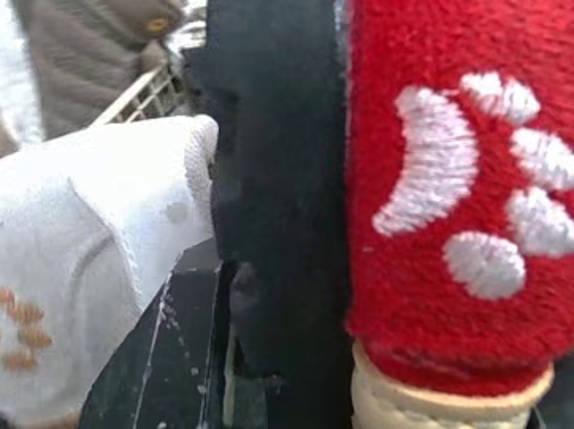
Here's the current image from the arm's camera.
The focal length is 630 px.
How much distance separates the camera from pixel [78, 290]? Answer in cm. 11.0 cm
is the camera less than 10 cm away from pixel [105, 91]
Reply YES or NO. NO
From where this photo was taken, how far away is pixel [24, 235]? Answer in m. 0.112 m
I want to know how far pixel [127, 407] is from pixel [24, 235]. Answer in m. 0.059 m
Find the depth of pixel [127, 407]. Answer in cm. 6.4 cm
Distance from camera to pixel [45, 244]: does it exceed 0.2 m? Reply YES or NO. NO
